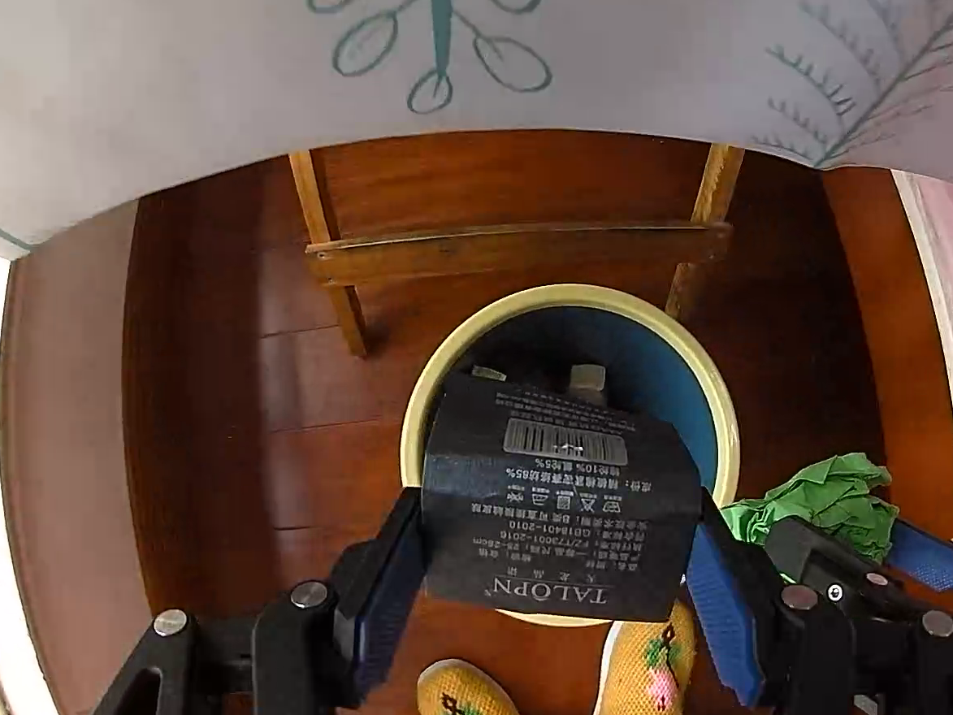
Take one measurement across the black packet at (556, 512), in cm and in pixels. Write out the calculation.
True span ≈ 5.1 cm
Opposite edges: (537, 613), (578, 400)
Span in pixels = sqrt((578 - 537)^2 + (613 - 400)^2) = 217 px
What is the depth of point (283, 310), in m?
0.566
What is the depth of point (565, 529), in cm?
9.8
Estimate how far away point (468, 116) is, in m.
0.089
